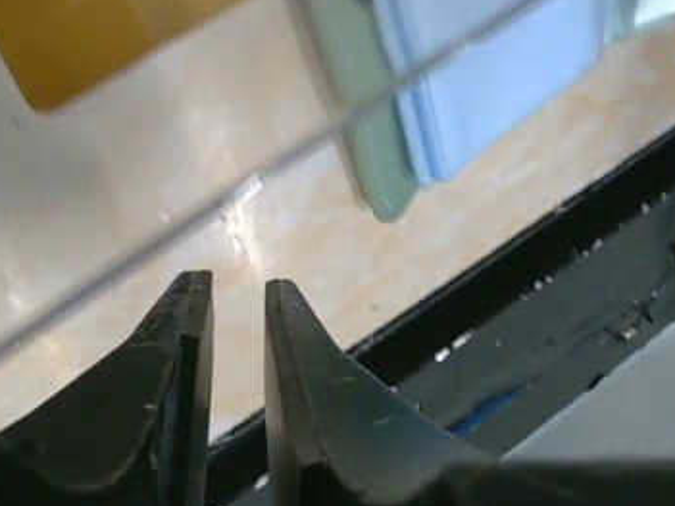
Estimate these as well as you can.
Tell me the distance between the camera and point (27,8). No need to be exact.
3 in

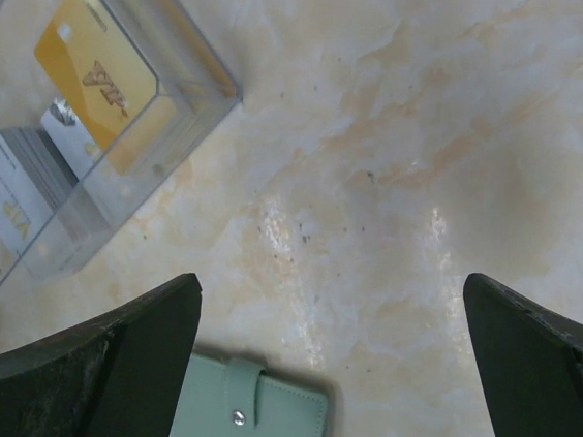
Tell me the distance between the camera and point (153,128). No need to be exact.
9 in

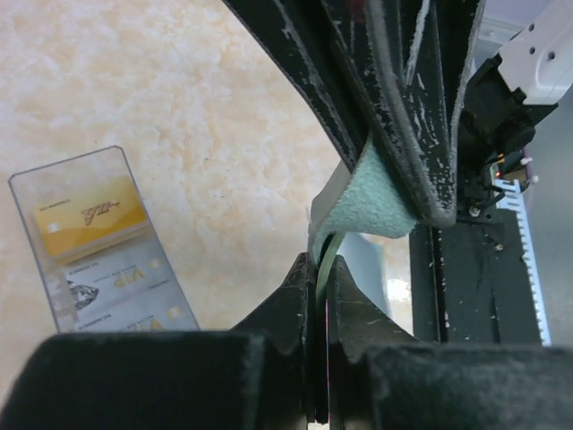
Tell me the distance between the camera and point (502,38). No need to be exact.
25 in

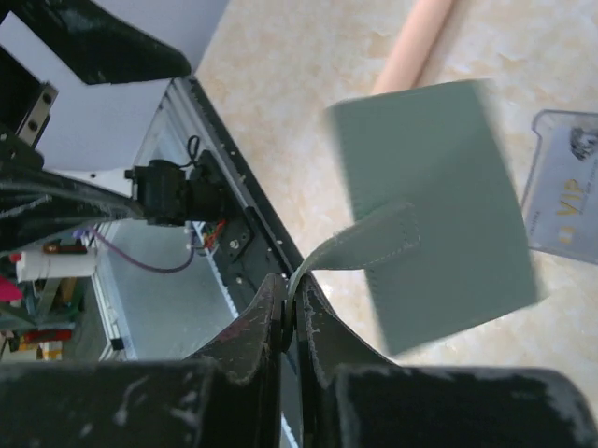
Tell me the distance between the camera and point (47,29). No need to be exact.
8 in

